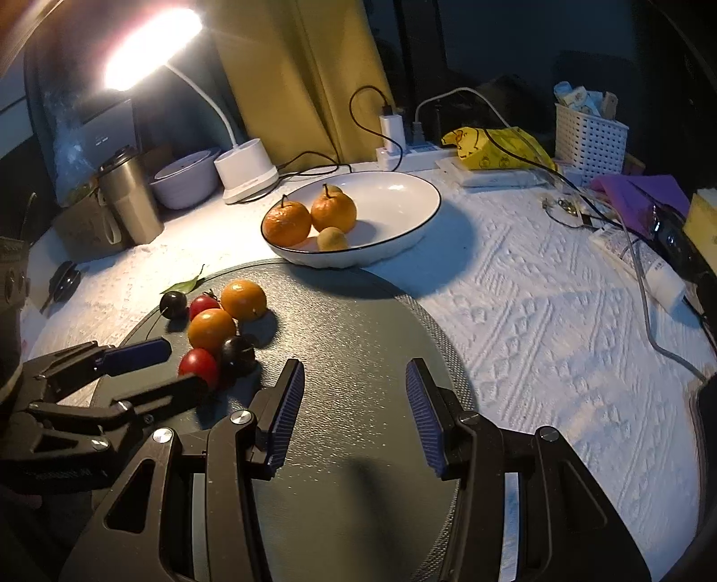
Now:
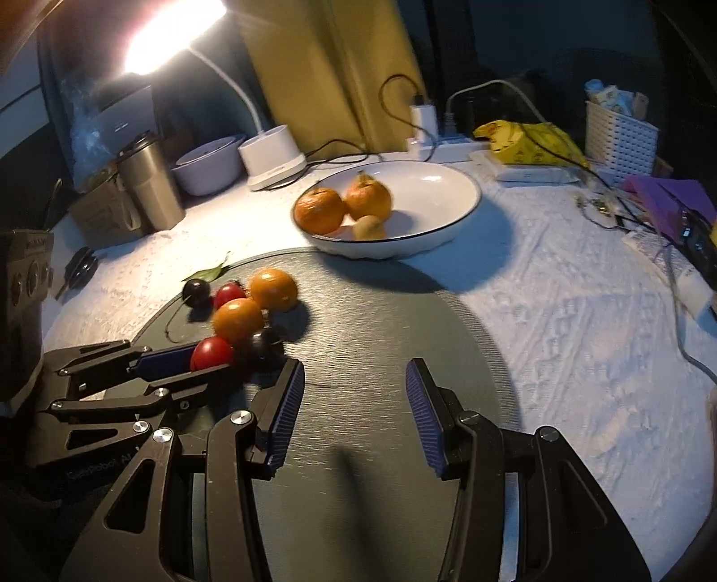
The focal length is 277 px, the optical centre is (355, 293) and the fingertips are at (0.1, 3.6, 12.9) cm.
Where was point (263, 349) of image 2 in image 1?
[233, 356]
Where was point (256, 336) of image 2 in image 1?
[227, 344]
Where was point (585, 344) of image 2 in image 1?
[546, 342]
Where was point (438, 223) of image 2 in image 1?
[399, 231]
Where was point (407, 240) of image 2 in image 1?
[368, 249]
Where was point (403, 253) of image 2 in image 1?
[364, 261]
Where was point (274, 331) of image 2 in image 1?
[244, 339]
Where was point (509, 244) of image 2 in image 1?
[471, 248]
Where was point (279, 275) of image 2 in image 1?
[249, 285]
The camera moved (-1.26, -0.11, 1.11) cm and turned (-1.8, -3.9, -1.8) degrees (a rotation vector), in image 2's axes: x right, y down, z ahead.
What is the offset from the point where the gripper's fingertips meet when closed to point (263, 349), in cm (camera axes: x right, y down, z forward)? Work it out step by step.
In image 1: (233, 356)
Lens distortion: small
With the camera's turn undone = (233, 356) rotated by (1.8, 3.9, 1.8) degrees = (254, 342)
Disparity in x = 254 - 263 = -9 px, too small to triangulate
Estimated depth ~ 14.9 cm
Right of the camera ~ -5.2 cm
Down from the camera ~ 3.2 cm
Offset = (right, down, depth) - fingertips = (-5.2, 3.2, 14.9) - (0.1, 3.6, 12.9) = (-5.3, -0.4, 2.0) cm
Between the fingers? no
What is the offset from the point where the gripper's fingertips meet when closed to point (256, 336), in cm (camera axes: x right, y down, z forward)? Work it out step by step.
In image 1: (227, 344)
Lens distortion: small
With the camera's turn undone = (227, 344) rotated by (1.8, 3.9, 1.8) degrees = (248, 330)
Disparity in x = 248 - 256 = -8 px, too small to triangulate
Estimated depth ~ 15.6 cm
Right of the camera ~ -5.9 cm
Down from the camera ~ 2.6 cm
Offset = (right, down, depth) - fingertips = (-5.9, 2.6, 15.6) - (0.1, 3.6, 12.9) = (-6.0, -1.0, 2.7) cm
Between the fingers? no
